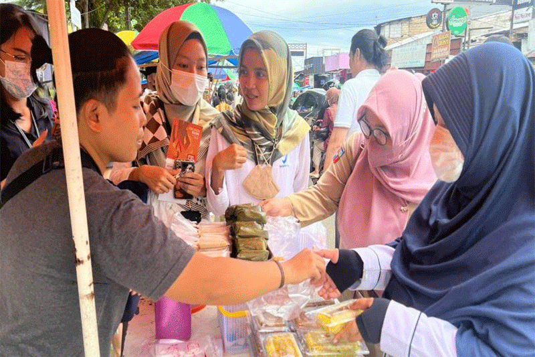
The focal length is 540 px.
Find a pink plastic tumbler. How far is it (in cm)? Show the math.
Pixel: (172, 319)
Endpoints: (161, 298), (183, 340)
Apparent size = sqrt((183 - 161)^2 + (340 - 298)^2) = 47 px
Physical size ≈ 14.4 cm
Depth = focal length * physical size / apparent size = 540 * 14.4 / 47 = 165.4 cm
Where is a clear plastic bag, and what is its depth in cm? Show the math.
Pixel: (284, 301)
Endpoints: (249, 311), (316, 293)
Apparent size = sqrt((316 - 249)^2 + (311 - 293)^2) = 69 px
Physical size ≈ 19.9 cm
Depth = focal length * physical size / apparent size = 540 * 19.9 / 69 = 155.7 cm
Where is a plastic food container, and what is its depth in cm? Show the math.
Pixel: (335, 316)
Endpoints: (309, 317), (362, 311)
Apparent size = sqrt((362 - 309)^2 + (317 - 311)^2) = 53 px
Physical size ≈ 14.1 cm
Depth = focal length * physical size / apparent size = 540 * 14.1 / 53 = 143.7 cm
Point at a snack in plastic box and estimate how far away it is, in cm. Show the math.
Pixel: (329, 347)
Endpoints: (302, 339), (369, 352)
Apparent size = sqrt((369 - 302)^2 + (352 - 339)^2) = 68 px
Physical size ≈ 18.3 cm
Depth = focal length * physical size / apparent size = 540 * 18.3 / 68 = 145.3 cm
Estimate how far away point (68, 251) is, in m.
1.174
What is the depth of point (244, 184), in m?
2.173
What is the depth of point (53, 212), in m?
1.164
